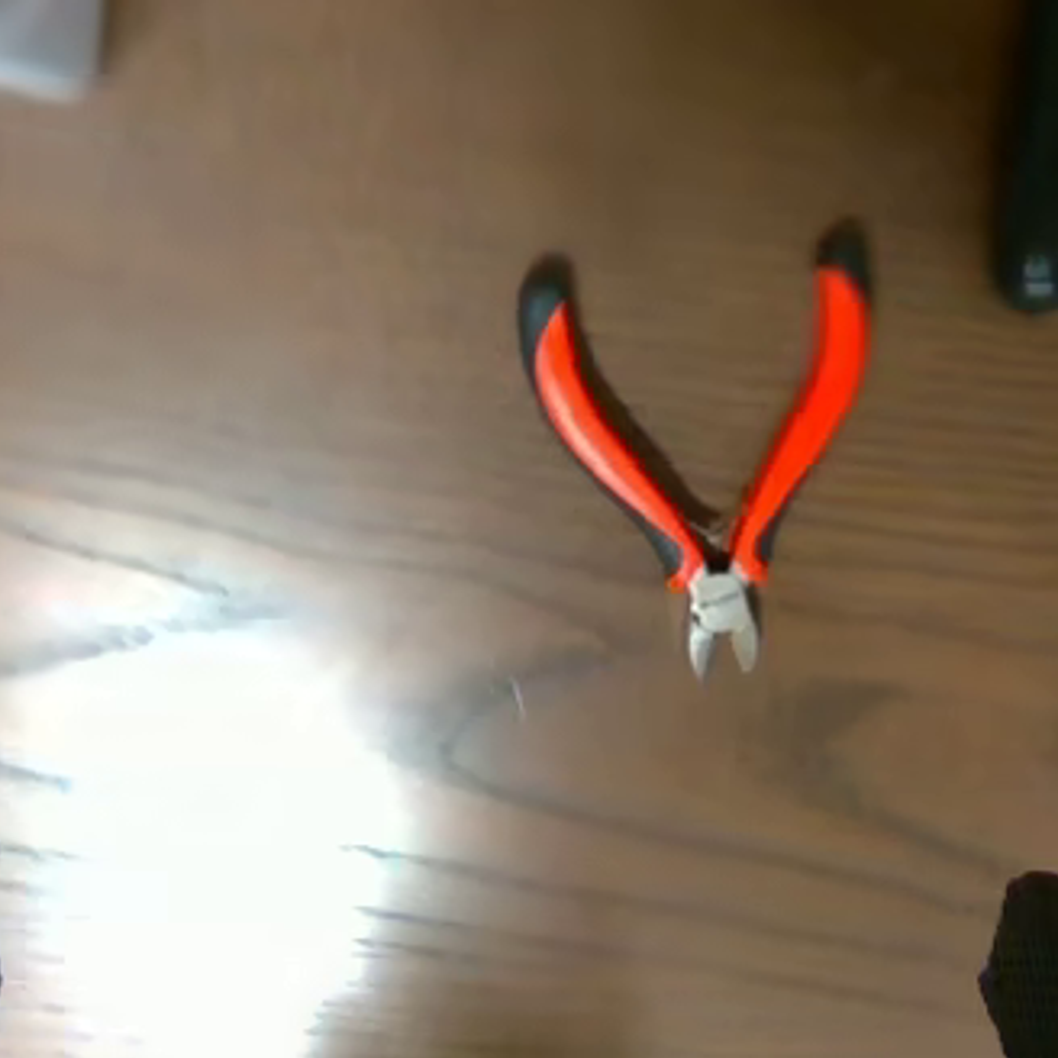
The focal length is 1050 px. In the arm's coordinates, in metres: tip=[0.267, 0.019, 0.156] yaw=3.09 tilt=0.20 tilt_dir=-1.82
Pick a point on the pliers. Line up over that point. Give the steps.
Pliers: at (717, 569)
Where the gripper would land: (457, 557)
Offset right in the image ~ 0.062 m
Offset up in the image ~ -0.002 m
Image right, in the arm's axes = (cos(yaw), sin(yaw)) = (cos(3.09), sin(3.09)) = (-0.999, 0.052)
Image up, in the arm's axes = (-sin(yaw), cos(yaw)) = (-0.052, -0.999)
Move = offset right * image right + offset up * image up = 0.062 * (-0.999, 0.052) + (-0.002) * (-0.052, -0.999) = (-0.062, 0.005) m
Goal = tip + move = (0.267, 0.019) + (-0.062, 0.005) = (0.205, 0.024) m
Distance to move = sqrt((-0.062)**2 + 0.005**2) = 0.062 m
Already lined up (within 0.02 m)? 0.062 >= 0.02, so no
